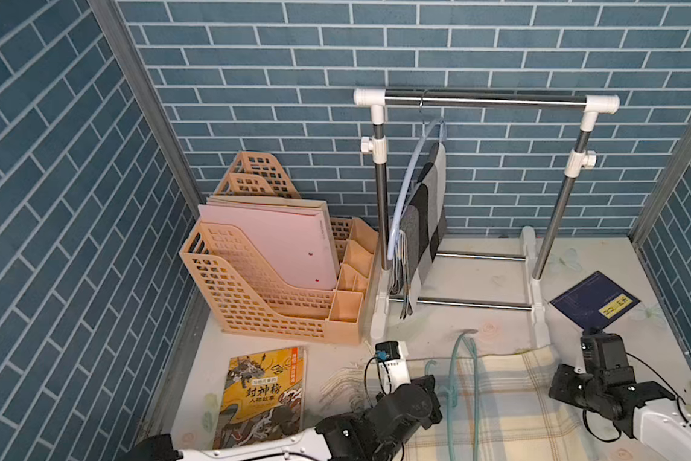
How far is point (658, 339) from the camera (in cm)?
104.5
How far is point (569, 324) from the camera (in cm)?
105.7
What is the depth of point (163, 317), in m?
1.02
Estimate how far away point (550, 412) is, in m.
0.90
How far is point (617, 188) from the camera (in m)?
1.14
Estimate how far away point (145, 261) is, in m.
0.95
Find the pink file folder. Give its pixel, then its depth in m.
(297, 248), 0.923 m
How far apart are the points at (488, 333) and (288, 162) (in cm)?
63.1
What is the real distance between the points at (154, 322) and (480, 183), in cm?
82.9
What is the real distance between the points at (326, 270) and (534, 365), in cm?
49.7
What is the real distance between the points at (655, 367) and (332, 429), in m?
0.58
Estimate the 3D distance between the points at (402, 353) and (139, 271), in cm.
61.2
